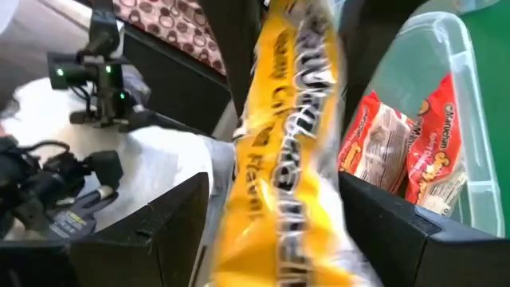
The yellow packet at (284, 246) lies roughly 4.4 centimeters from the fingertips.
